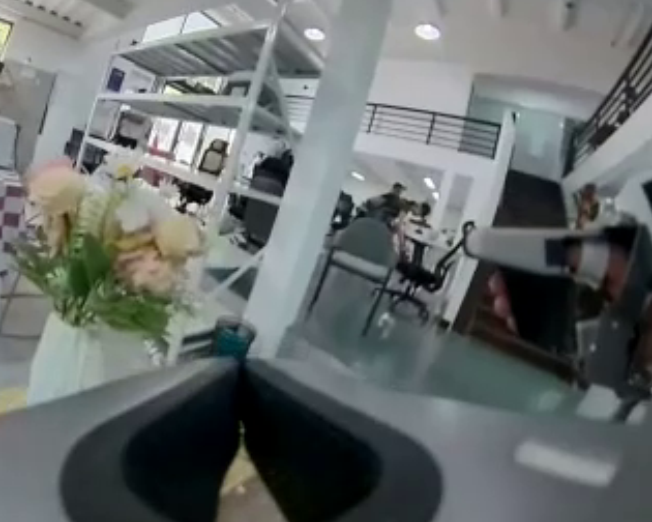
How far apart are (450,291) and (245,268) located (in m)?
2.57

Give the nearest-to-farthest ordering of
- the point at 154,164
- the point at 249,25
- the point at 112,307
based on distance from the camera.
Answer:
the point at 112,307
the point at 249,25
the point at 154,164

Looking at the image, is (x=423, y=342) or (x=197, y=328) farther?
(x=423, y=342)

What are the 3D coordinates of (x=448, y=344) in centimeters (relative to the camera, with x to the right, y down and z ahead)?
(110.7, 75.9, 289.5)

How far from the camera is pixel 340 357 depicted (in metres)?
2.00

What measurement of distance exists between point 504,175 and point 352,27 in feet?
7.64

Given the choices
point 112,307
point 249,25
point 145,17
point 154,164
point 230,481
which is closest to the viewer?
point 112,307

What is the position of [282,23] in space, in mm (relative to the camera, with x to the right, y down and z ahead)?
(-149, -1138, 1239)

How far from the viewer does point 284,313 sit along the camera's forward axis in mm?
1812

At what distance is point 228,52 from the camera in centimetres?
166.5

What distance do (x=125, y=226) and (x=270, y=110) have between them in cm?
155.6

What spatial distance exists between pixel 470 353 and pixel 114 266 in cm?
317.7

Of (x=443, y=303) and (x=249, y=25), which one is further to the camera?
(x=443, y=303)

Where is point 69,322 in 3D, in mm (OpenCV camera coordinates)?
(-202, 60, 199)

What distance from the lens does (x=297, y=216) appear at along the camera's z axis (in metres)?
1.68

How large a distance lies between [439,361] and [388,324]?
0.58 metres

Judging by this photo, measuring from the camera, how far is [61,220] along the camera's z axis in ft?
0.55

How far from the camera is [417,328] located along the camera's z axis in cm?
306.7

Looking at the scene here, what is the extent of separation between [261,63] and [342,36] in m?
0.62

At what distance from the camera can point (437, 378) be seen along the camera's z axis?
2.20 m

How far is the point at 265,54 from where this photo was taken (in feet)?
4.04

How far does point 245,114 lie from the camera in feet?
4.18
